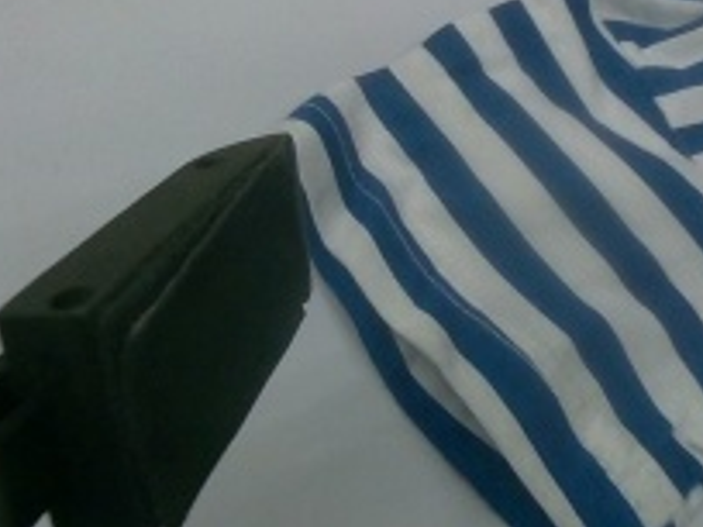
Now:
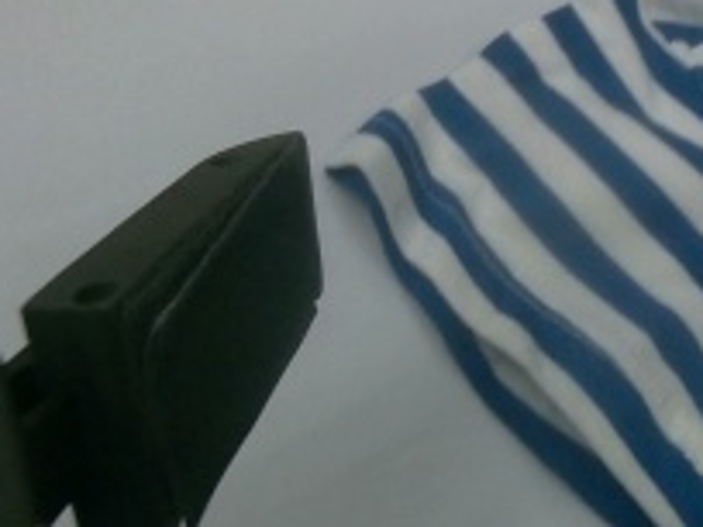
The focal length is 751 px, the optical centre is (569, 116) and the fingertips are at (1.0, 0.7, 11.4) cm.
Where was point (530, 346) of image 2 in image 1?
[446, 344]
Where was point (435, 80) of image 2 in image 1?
[374, 69]
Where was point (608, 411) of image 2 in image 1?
[520, 414]
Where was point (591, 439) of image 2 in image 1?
[500, 442]
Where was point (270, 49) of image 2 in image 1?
[207, 29]
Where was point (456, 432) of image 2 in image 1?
[362, 430]
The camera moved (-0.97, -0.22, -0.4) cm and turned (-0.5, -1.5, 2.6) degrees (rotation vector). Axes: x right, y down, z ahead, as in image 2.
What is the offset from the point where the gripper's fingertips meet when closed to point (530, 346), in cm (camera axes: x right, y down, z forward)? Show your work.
In image 1: (446, 344)
Lens distortion: small
With the camera's turn undone = (446, 344) rotated by (0.5, 1.5, -2.6) degrees = (477, 341)
Parallax in x = 477 - 530 = -53 px
Pixels from centre = 477 - 569 = -92 px
Depth = (focal length × move right - pixels from centre × move ahead) / parallax = (751 × (-0.97) - (-92) × (-0.4)) / (-53) = (-728.47 - 36.8) / (-53) = -765.27 / (-53) = 14.4 cm
Right of the camera = (x - centre x) × depth / focal length = (530 - 569) × 14.4 / 751 = -0.7 cm
Down from the camera = (y - centre y) × depth / focal length = (346 - 116) × 14.4 / 751 = 4.4 cm
Offset = (right, down, depth) - fingertips = (-0.7, 4.4, 14.4) - (1.0, 0.7, 11.4) = (-1.7, 3.7, 3.0) cm
Between the fingers? no
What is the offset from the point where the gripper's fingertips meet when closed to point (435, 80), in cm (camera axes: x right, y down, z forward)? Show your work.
In image 1: (374, 69)
Lens distortion: small
With the camera's turn undone = (374, 69) rotated by (0.5, 1.5, -2.6) degrees = (393, 71)
Parallax in x = 393 - 435 = -42 px
Pixels from centre = 393 - 569 = -176 px
Depth = (focal length × move right - pixels from centre × move ahead) / parallax = (751 × (-0.97) - (-176) × (-0.4)) / (-42) = (-728.47 - 70.4) / (-42) = -798.87 / (-42) = 19.0 cm
Right of the camera = (x - centre x) × depth / focal length = (435 - 569) × 19.0 / 751 = -3.4 cm
Down from the camera = (y - centre y) × depth / focal length = (80 - 116) × 19.0 / 751 = -0.9 cm
Offset = (right, down, depth) - fingertips = (-3.4, -0.9, 19.0) - (1.0, 0.7, 11.4) = (-4.4, -1.6, 7.6) cm
Between the fingers? no
